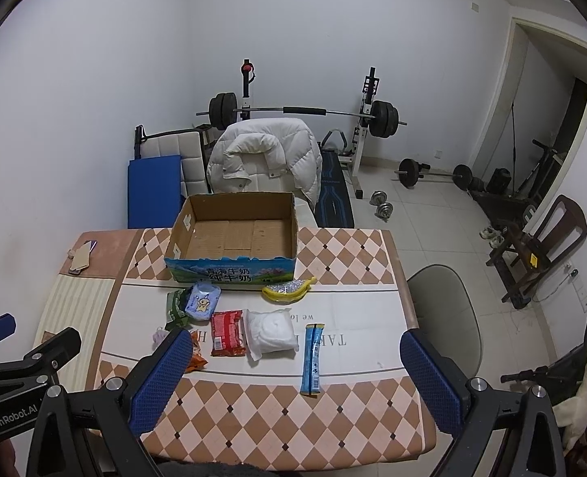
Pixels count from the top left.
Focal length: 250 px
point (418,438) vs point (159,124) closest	point (418,438)
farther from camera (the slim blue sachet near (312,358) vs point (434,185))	point (434,185)
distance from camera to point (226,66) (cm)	167.1
